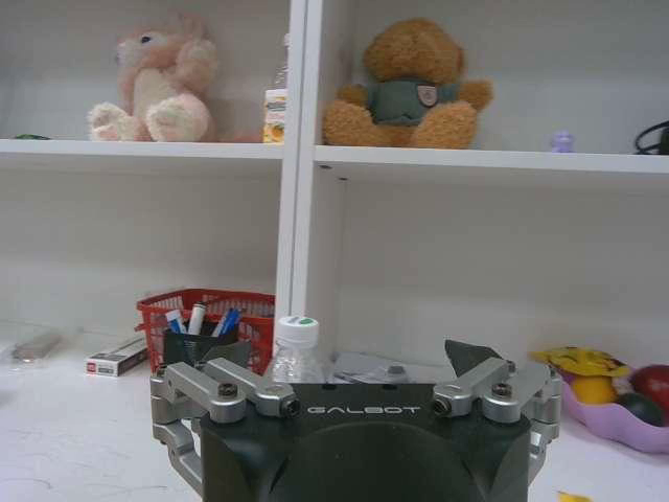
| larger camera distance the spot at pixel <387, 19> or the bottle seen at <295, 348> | the spot at pixel <387, 19> |
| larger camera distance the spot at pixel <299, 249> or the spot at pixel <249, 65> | the spot at pixel <249, 65> |
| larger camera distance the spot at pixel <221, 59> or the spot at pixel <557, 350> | the spot at pixel <221, 59> |
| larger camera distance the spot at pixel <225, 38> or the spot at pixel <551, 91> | the spot at pixel <225, 38> |
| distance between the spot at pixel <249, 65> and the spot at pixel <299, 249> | 42.6 cm |
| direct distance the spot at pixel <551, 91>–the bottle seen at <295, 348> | 59.8 cm |
